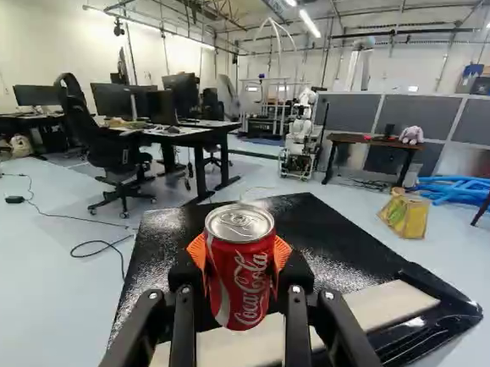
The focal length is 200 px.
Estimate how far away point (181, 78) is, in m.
2.162
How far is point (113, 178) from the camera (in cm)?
203.1
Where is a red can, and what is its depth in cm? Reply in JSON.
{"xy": [245, 273], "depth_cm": 15.4}
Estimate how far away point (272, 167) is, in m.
3.599
